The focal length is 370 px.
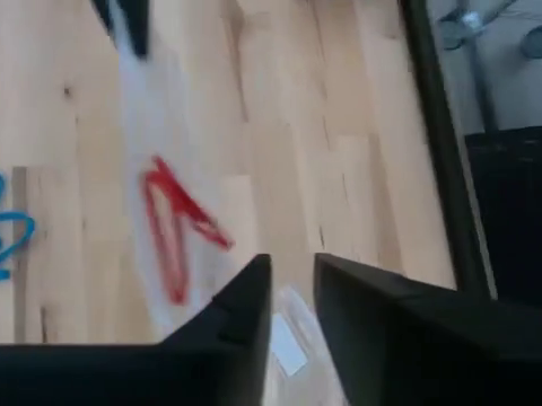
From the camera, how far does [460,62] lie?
139.0 cm

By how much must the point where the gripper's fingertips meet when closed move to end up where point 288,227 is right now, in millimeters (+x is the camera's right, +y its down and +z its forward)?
(8, 1, 196)

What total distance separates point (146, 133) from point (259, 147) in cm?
9.2

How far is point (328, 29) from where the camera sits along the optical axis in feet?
1.168

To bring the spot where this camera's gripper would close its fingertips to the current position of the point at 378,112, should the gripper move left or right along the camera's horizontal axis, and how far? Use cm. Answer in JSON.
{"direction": "right", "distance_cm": 9.7}

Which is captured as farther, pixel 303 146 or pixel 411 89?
pixel 411 89

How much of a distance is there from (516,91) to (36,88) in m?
1.670

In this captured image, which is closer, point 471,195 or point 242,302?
point 242,302

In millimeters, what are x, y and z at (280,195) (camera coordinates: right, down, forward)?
(8, -6, 309)

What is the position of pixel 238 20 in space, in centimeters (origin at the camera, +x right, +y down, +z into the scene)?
(-2.9, -16.4, 32.9)

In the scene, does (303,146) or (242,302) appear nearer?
(242,302)

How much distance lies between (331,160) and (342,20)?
0.147 meters

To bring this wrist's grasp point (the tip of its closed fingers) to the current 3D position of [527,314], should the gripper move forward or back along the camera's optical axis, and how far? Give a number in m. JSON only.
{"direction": "back", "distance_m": 0.058}

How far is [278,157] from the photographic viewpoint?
1.032ft

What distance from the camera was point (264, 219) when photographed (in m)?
0.300

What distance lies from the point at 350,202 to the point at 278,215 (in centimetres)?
6.9

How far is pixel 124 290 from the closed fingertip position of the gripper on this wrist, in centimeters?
19.1

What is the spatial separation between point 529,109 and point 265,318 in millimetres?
1738

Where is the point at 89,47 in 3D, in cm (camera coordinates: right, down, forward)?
(-14.5, -12.4, 28.5)

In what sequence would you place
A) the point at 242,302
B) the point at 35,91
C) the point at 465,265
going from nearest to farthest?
the point at 242,302, the point at 35,91, the point at 465,265

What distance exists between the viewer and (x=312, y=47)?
13.64 inches

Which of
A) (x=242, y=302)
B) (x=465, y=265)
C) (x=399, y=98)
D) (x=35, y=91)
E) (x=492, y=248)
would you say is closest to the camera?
(x=242, y=302)

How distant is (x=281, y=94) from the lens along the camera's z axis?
12.89 inches

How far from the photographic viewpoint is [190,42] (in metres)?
0.311

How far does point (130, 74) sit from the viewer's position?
290 mm

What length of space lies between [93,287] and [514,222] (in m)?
0.593

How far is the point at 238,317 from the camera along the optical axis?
0.066m
